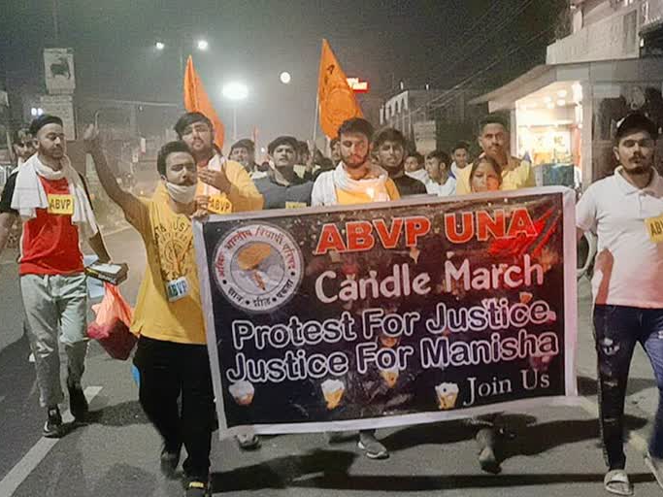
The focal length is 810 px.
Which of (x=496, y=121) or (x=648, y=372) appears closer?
(x=496, y=121)

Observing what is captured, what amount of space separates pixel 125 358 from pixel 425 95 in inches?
1764

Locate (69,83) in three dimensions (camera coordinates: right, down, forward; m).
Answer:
(-6.02, -3.78, 18.75)

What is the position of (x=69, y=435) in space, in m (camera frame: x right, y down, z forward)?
(-1.72, 1.23, 5.35)

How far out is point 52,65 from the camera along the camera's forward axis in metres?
19.0

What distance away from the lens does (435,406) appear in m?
4.15

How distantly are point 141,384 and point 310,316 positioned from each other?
3.12 feet

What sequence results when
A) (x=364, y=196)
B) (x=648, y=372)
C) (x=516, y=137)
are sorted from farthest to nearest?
(x=516, y=137) → (x=648, y=372) → (x=364, y=196)

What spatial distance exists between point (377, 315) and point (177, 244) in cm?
107

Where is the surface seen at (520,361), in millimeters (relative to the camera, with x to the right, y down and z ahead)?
(977, 584, 4165)

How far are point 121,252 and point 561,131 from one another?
37.8 ft

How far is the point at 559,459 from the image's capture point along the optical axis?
4631mm

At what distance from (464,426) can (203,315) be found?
2130 mm

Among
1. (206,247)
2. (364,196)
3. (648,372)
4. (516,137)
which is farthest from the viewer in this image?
(516,137)

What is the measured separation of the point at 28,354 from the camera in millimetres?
7919

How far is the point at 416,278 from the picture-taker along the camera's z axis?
409 centimetres

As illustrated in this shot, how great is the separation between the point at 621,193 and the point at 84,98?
37251 millimetres

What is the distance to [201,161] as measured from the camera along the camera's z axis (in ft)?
16.8

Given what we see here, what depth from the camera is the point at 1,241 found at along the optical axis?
17.8ft

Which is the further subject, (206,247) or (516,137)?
(516,137)

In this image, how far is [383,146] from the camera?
18.2ft

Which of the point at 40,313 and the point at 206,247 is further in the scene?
the point at 40,313

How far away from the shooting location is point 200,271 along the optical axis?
13.2ft
